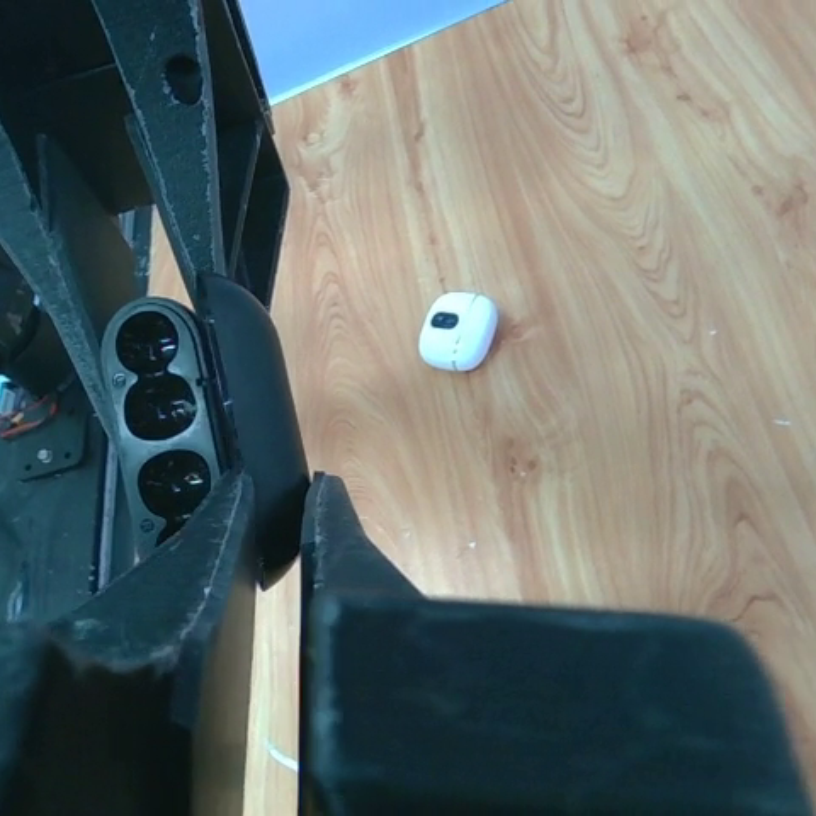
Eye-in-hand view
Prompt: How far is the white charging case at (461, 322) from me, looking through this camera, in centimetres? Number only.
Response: 46.5

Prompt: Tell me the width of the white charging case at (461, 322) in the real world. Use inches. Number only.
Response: 1.7

